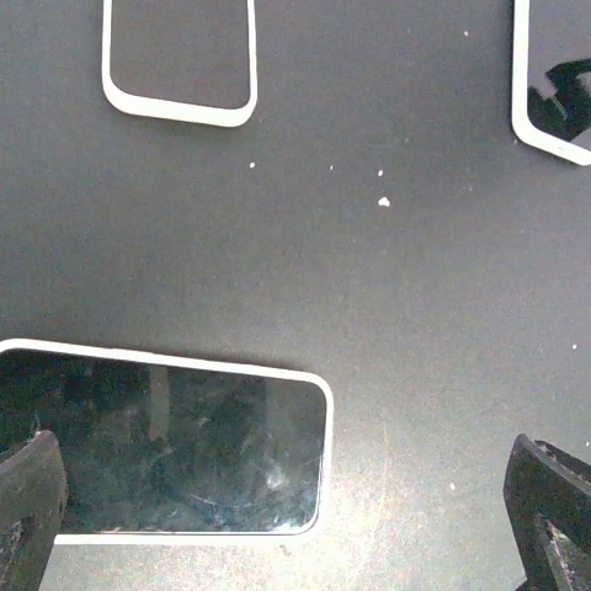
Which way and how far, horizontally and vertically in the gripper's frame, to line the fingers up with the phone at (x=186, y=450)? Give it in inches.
left: 1.7 in, down: 2.9 in
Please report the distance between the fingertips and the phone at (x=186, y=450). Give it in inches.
about 4.7 in
